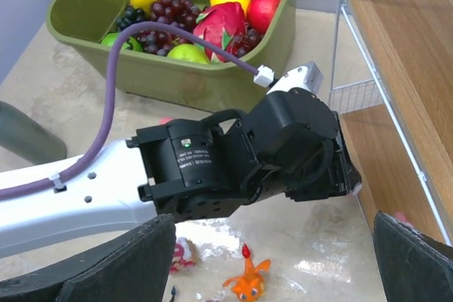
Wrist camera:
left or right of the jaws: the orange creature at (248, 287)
left

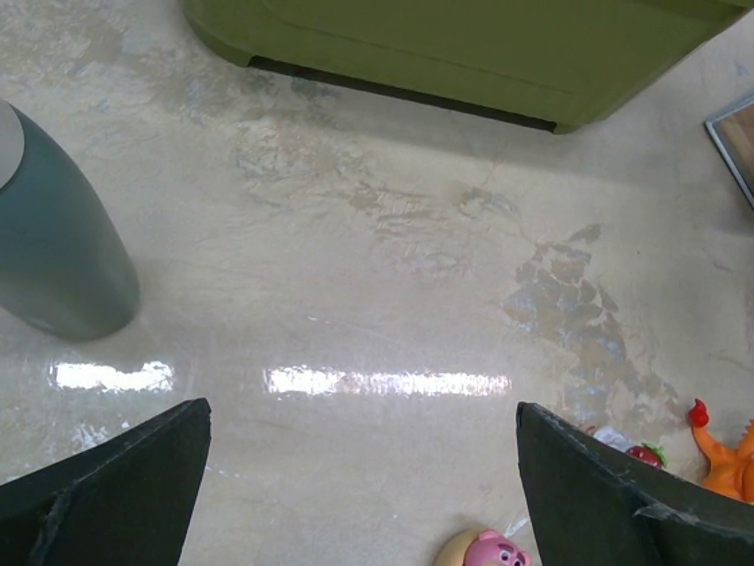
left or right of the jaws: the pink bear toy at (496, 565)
right

